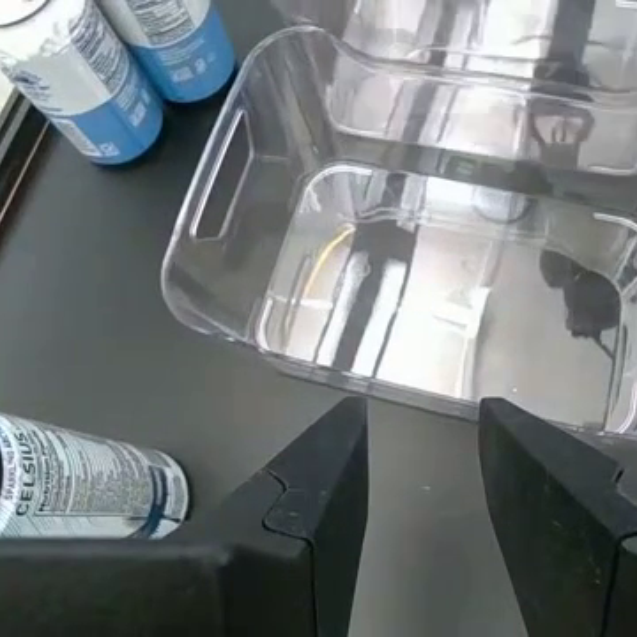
the grey can at pixel (6,476) in-plane gripper correction - Left by 0.13 m and down by 0.05 m
TCP advance needed to reach the grey can at pixel (6,476) - 0.06 m
